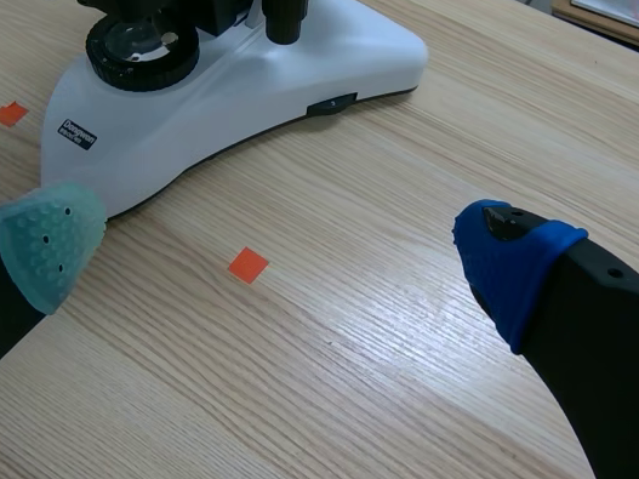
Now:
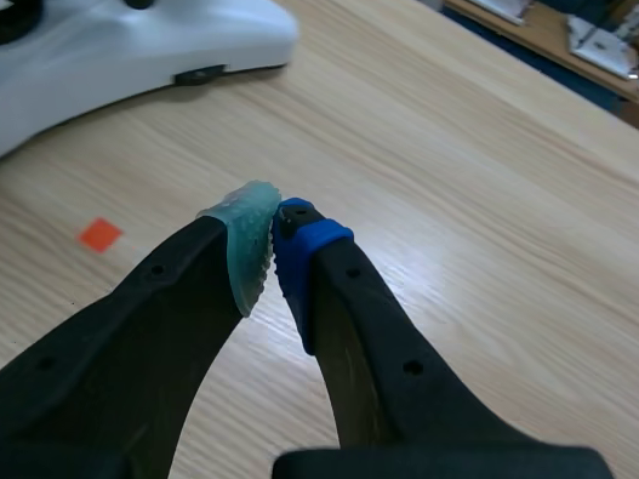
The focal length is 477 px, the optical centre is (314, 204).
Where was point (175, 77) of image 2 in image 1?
[308, 108]
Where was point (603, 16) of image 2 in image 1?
out of view
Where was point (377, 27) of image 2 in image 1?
[503, 44]
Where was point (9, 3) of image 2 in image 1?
[167, 50]
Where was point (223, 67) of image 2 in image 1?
[355, 95]
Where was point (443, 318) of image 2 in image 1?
hidden
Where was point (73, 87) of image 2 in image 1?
[221, 123]
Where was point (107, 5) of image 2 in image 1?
[251, 44]
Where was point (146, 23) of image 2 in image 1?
[286, 58]
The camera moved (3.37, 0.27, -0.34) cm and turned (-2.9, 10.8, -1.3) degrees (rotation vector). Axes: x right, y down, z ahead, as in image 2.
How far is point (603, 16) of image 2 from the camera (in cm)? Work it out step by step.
Match in image 1: out of view, so can't triangulate
Depth by eye ~ 110.3 cm
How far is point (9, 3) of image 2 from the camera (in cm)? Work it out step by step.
Match in image 1: (167, 50)
Lens distortion: too large to triangulate
Depth by eye ~ 25.5 cm
